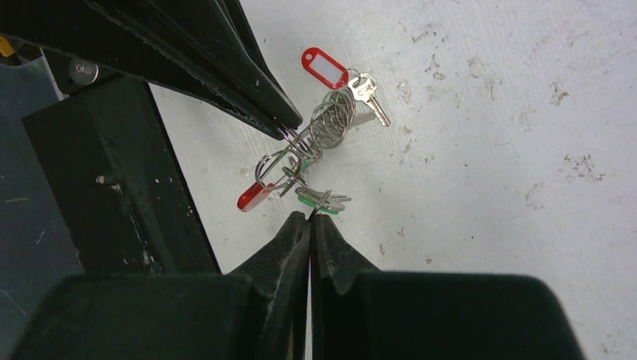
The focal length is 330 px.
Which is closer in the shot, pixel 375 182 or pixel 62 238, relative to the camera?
pixel 375 182

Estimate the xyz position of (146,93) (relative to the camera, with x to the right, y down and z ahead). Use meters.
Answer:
(-0.166, -0.085, 0.318)

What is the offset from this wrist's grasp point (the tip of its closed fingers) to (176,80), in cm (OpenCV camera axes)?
(-4.2, -5.0, -4.4)

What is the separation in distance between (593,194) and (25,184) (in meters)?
0.553

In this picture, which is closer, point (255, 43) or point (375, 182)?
point (255, 43)

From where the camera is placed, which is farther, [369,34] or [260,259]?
[369,34]

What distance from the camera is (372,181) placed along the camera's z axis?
12.00 inches

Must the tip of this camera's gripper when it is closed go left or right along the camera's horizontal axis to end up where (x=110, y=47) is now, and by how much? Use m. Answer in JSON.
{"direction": "left", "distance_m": 0.055}

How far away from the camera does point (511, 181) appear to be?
0.294m

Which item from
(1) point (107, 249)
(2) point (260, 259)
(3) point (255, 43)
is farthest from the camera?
(1) point (107, 249)

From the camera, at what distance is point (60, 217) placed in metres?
0.333

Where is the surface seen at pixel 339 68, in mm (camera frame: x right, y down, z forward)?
(22, -102, 300)

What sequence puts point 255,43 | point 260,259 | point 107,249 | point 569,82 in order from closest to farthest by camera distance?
point 260,259, point 255,43, point 569,82, point 107,249

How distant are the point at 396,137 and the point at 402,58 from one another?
0.234ft

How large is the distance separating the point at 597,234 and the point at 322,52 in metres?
0.299

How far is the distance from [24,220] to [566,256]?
0.536 m

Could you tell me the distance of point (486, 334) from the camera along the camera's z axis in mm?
30

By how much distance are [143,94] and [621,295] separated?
48.5 cm

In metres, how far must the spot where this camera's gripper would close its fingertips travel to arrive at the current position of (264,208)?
0.173

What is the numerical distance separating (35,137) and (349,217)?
32.7 centimetres

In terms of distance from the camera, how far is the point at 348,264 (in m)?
0.084

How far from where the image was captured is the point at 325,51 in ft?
0.984

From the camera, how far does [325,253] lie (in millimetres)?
91

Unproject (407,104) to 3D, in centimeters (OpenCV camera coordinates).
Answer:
(8.3, -6.8, 29.7)

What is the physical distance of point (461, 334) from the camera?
0.030 meters

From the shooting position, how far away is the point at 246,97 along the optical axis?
120 mm

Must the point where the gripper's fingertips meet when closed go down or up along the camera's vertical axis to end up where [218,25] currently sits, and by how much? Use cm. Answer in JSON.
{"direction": "up", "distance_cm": 6.5}
